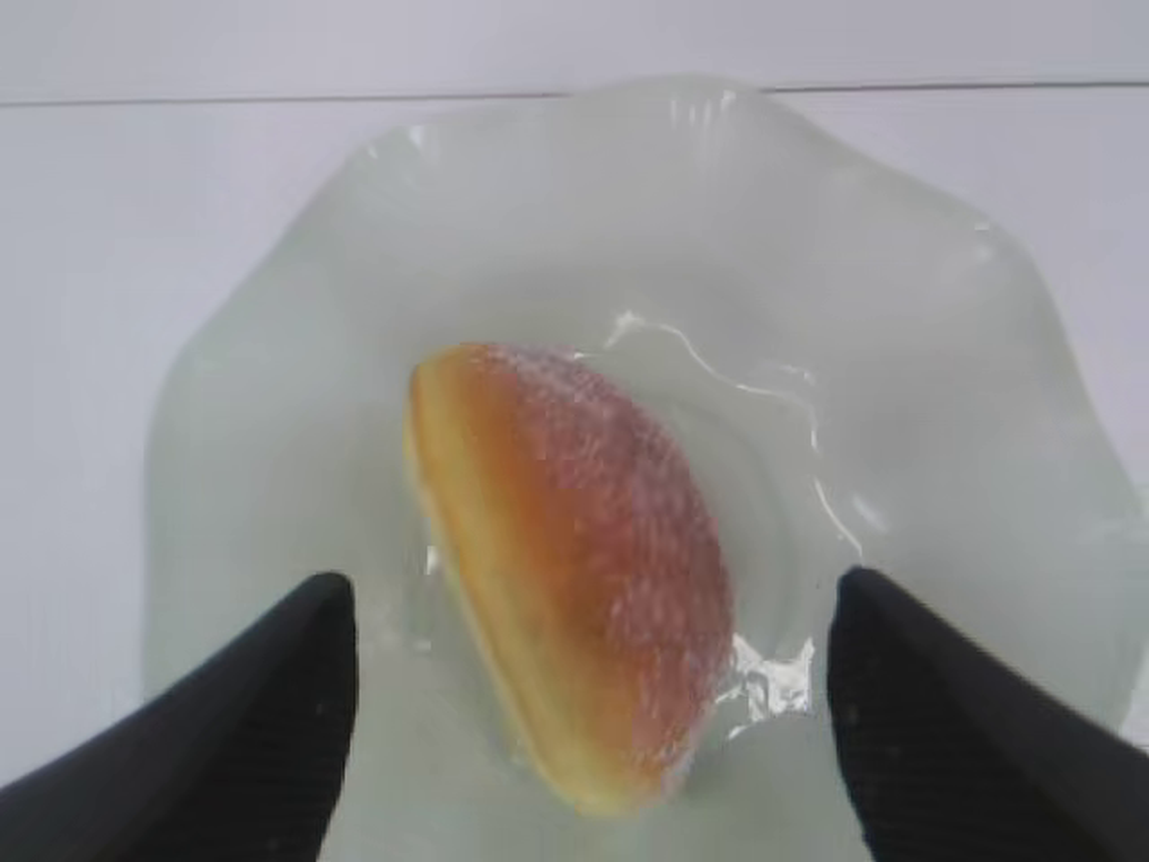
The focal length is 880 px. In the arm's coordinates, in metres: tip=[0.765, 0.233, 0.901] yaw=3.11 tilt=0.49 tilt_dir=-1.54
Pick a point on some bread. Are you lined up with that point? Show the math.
Bread: pixel (575, 566)
Going straight down, the gripper lands at: (596, 613)
Offset right in the image ≈ -0.003 m
Offset up in the image ≈ 0.007 m
Image right, in the arm's axes = (cos(yaw), sin(yaw)) = (cos(3.11), sin(3.11)) = (-1.000, 0.032)
Image up, in the arm's axes = (-sin(yaw), cos(yaw)) = (-0.032, -1.000)
Move = offset right × image right + offset up × image up = -0.003 × (-1.000, 0.032) + 0.007 × (-0.032, -1.000) = (0.003, -0.007) m
Target = tip + move = (0.765, 0.233) + (0.003, -0.007) = (0.768, 0.226) m
Length of the move = √(0.003² + (-0.007)²) = 0.008 m
Lined up (within 0.02 m)? 0.008 < 0.02, so yes
